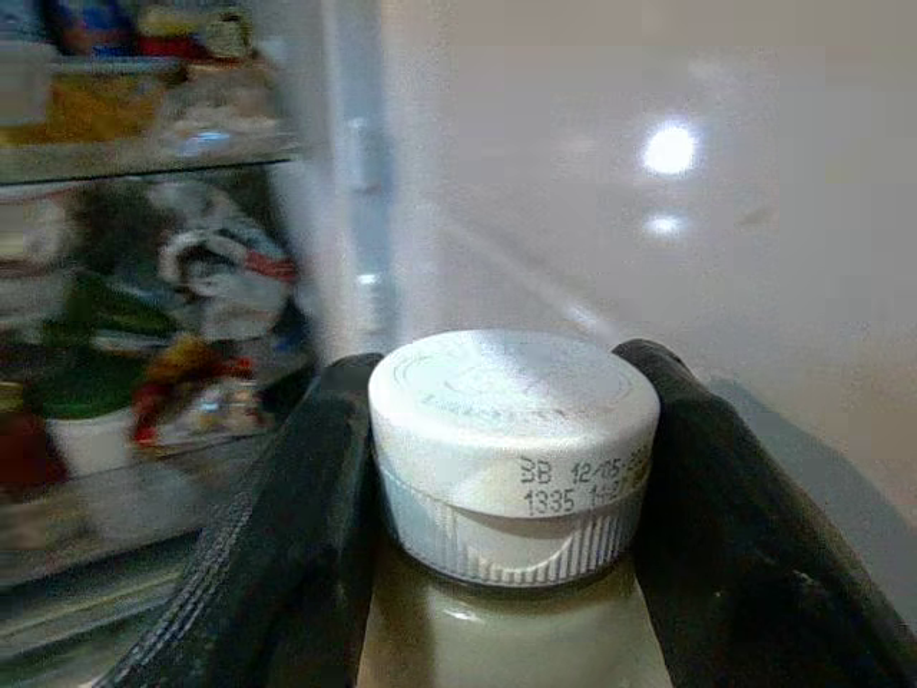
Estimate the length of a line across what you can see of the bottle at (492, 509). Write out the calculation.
True size ≈ 3.0 cm
Edge pixels: (386, 509), (639, 509)
Size in the image = 639 - 386 = 253 px
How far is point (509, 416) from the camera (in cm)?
6.3
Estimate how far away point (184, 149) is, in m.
0.408
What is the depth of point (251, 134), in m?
0.420
